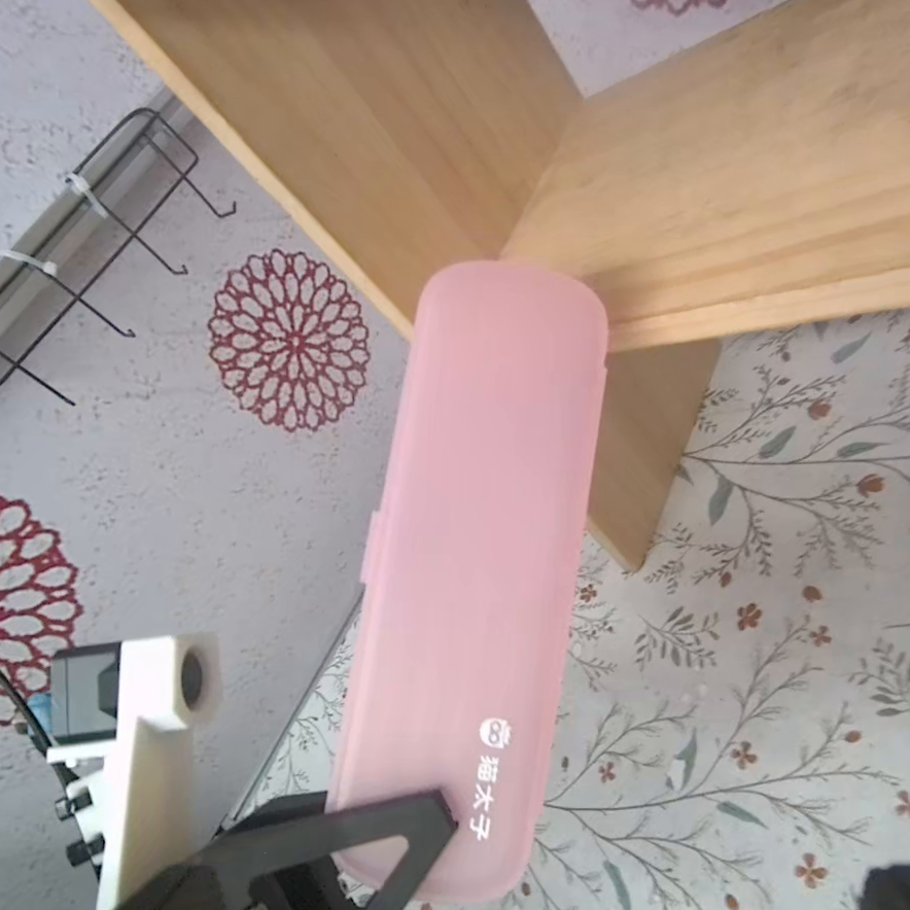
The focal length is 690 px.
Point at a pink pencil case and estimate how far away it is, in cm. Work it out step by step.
Pixel: (477, 524)
Opposite edges: (363, 565), (573, 597)
Apparent size = √((573 - 363)² + (597 - 565)²) = 212 px
True size ≈ 8.2 cm
Distance from the camera = focal length · true size / apparent size = 690 · 8.2 / 212 = 26.7 cm
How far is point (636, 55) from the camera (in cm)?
57.4
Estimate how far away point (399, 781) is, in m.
0.248
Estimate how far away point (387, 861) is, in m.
0.239
